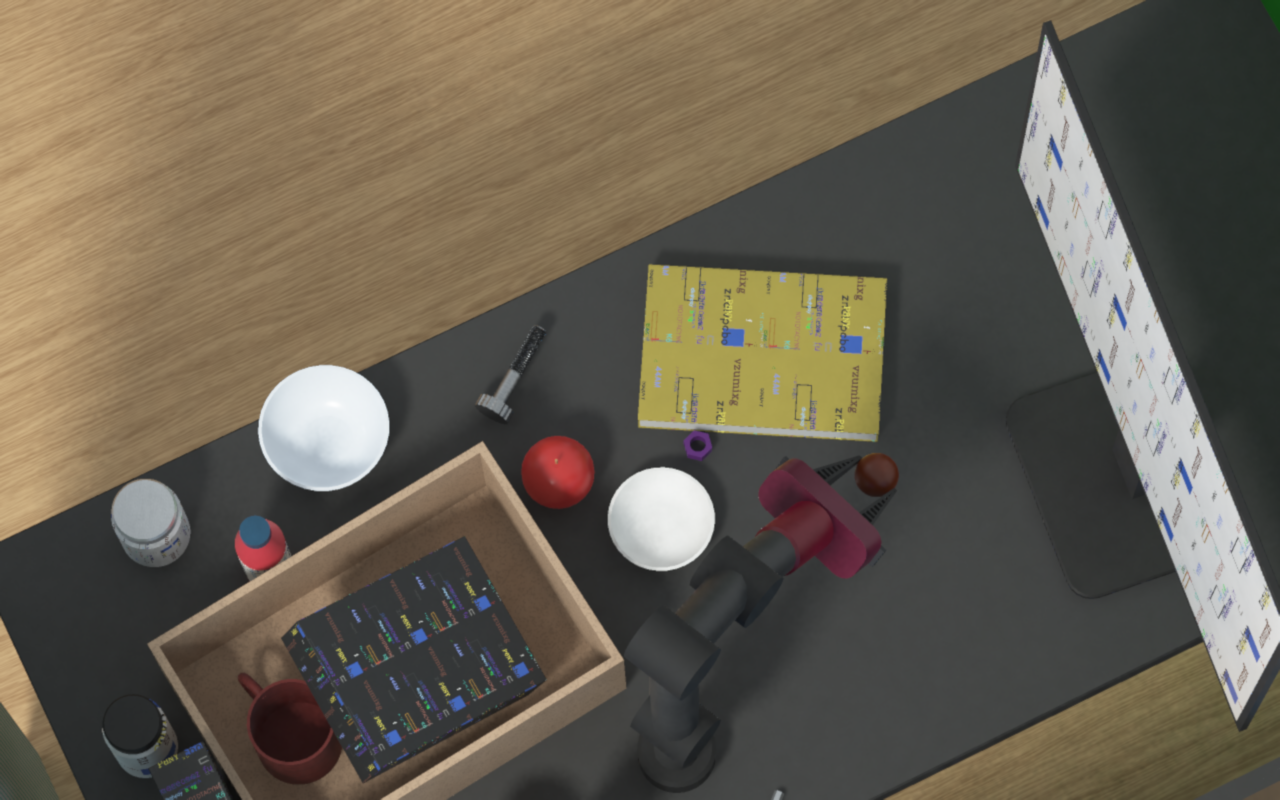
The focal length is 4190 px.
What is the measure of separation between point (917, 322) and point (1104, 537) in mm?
293

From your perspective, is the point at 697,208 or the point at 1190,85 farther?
the point at 697,208

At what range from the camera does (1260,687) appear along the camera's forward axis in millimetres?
3825

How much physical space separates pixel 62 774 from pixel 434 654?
1098 millimetres

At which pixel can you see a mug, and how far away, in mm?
(290, 731), 4135 mm

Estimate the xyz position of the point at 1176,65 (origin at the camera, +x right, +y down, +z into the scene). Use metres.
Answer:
(0.554, -0.346, 4.332)

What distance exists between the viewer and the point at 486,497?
4.206 m

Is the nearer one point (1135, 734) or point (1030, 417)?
point (1030, 417)

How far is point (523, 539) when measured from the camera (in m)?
4.170

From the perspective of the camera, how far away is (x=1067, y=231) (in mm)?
4008

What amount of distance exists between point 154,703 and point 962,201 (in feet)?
3.186

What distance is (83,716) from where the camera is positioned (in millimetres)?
4150

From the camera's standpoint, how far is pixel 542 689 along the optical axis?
13.606 feet

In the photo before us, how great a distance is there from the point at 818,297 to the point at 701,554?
28.8 cm

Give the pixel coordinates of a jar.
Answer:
[138,734]

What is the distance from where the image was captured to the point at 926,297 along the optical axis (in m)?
4.263

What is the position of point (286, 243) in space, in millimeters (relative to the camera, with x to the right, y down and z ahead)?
(-438, -194, 5189)

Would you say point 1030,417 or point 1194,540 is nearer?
point 1194,540

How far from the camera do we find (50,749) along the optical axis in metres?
5.007
